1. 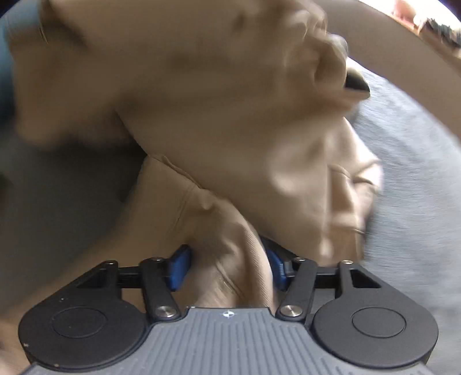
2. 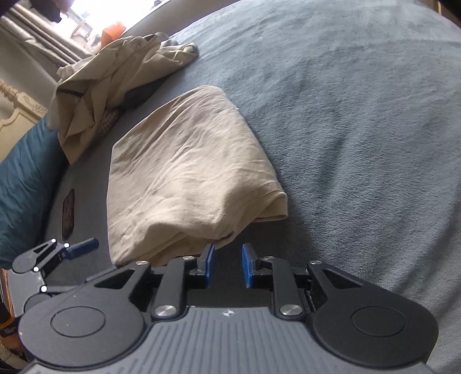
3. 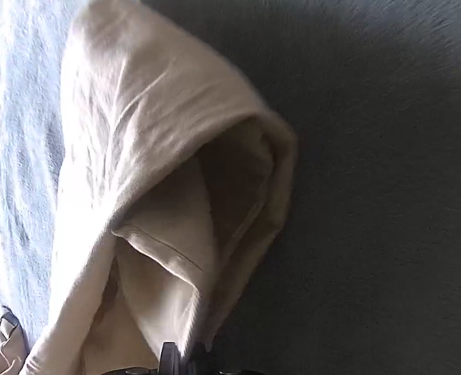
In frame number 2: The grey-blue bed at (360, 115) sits 8 in from the camera.
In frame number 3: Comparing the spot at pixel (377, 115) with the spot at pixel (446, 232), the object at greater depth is the spot at pixel (377, 115).
